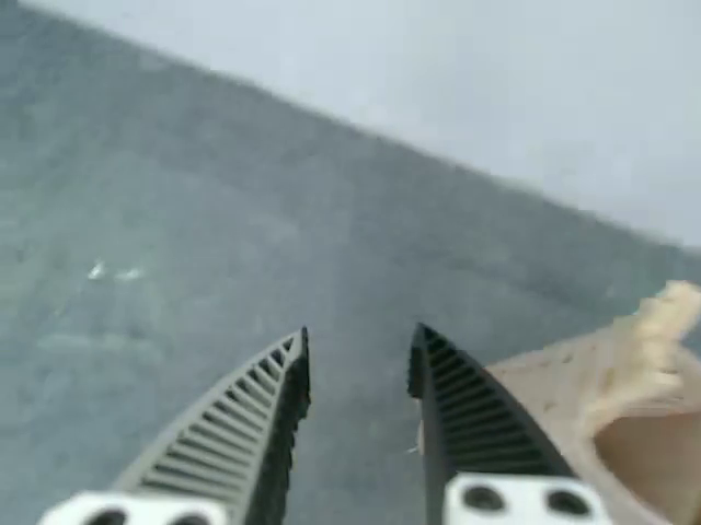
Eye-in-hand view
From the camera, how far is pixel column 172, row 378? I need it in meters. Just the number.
0.302

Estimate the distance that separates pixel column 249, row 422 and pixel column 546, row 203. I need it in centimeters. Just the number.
39.0

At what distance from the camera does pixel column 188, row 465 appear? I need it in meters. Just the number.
0.084

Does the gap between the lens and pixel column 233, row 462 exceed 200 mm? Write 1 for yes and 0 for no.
0

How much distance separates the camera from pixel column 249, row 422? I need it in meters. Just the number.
0.095

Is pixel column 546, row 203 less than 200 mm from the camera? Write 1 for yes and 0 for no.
0

